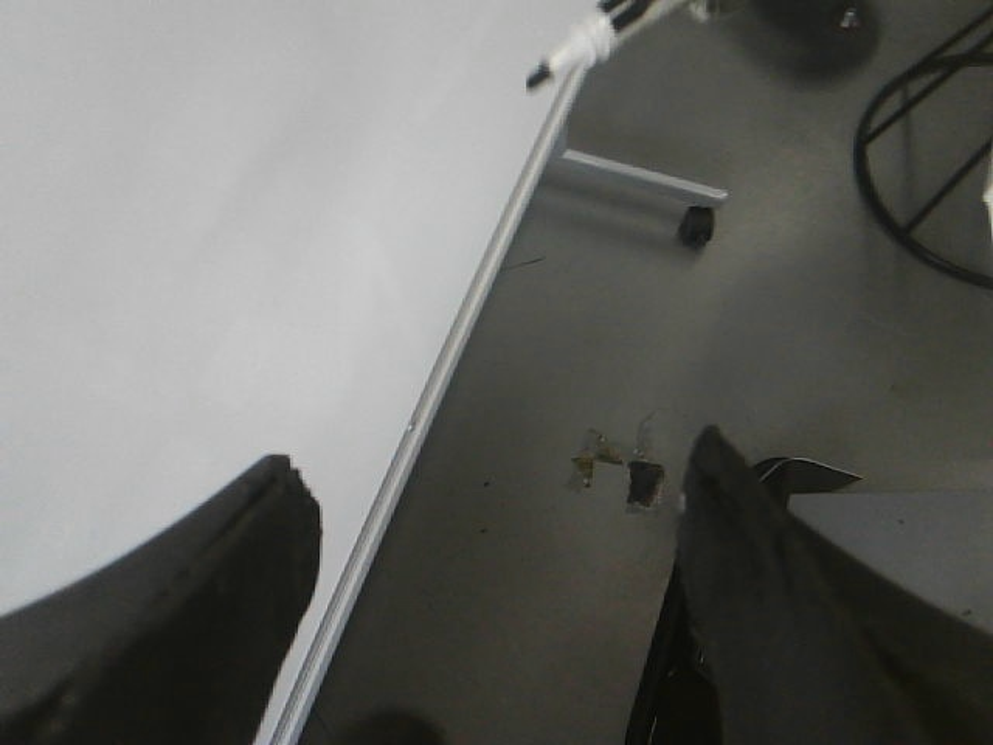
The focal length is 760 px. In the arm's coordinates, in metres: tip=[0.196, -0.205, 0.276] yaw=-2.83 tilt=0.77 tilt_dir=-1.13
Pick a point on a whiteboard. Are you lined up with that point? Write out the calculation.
Whiteboard: at (256, 216)
Spot straight below the gripper: (559, 659)
Offset right in the picture ≈ -0.137 m
Offset up in the picture ≈ 0.183 m
Picture right, in the arm's axes = (cos(yaw), sin(yaw)) = (cos(-2.83), sin(-2.83)) = (-0.952, -0.307)
Picture up, in the arm's axes = (-sin(yaw), cos(yaw)) = (0.307, -0.952)
Move = offset right · picture right + offset up · picture up = -0.137 · (-0.952, -0.307) + 0.183 · (0.307, -0.952) = (0.187, -0.132) m
Target = tip + move = (0.196, -0.205) + (0.187, -0.132) = (0.383, -0.337) m
Length of the move = √(0.187² + (-0.132)²) = 0.229 m
Lined up (within 0.02 m)? 0.229 ≥ 0.02, so no
